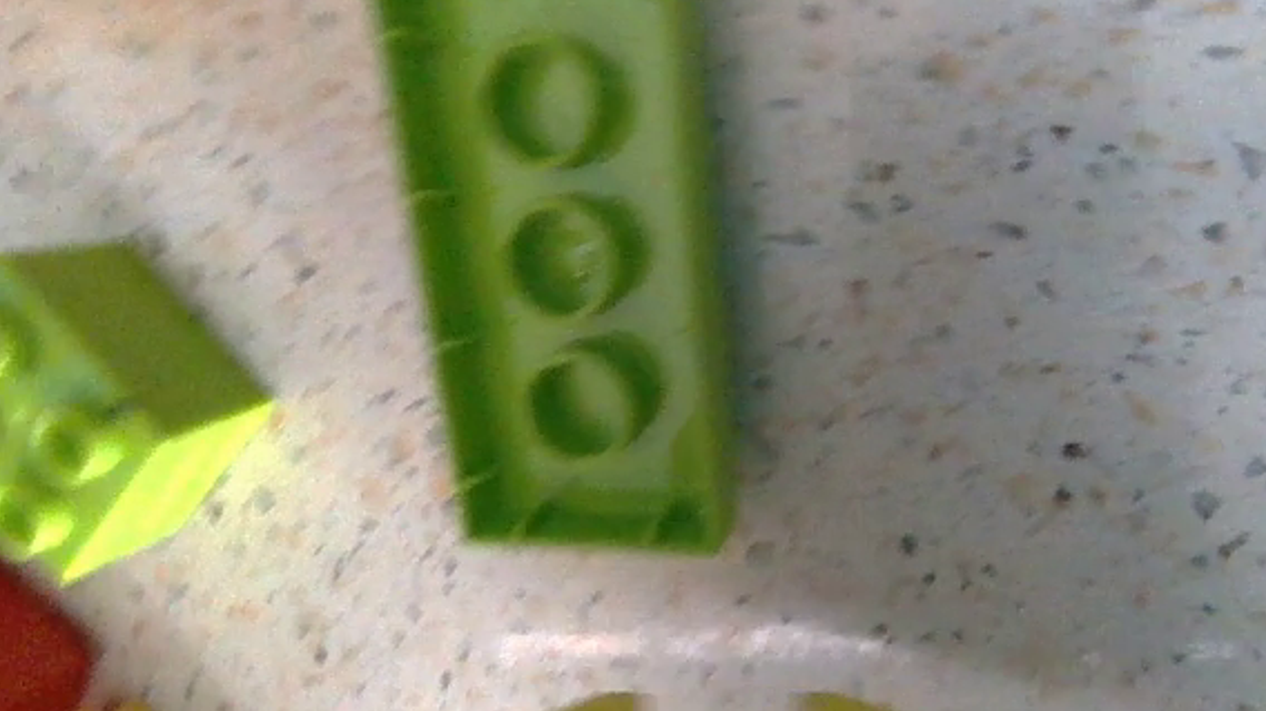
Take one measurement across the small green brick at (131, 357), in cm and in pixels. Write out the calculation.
True span ≈ 4.4 cm
Opposite edges: (131, 246), (131, 553)
Span in pixels = 553 − 246 = 307 px
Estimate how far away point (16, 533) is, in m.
0.113
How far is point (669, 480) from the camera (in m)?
0.099
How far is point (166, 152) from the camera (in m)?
0.116
